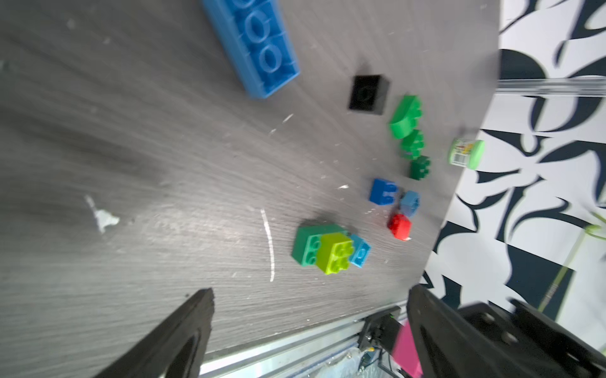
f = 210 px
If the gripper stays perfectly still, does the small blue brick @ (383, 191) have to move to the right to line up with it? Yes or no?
No
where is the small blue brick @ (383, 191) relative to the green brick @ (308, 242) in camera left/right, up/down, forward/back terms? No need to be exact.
Right 0.10 m, up 0.04 m and forward 0.08 m
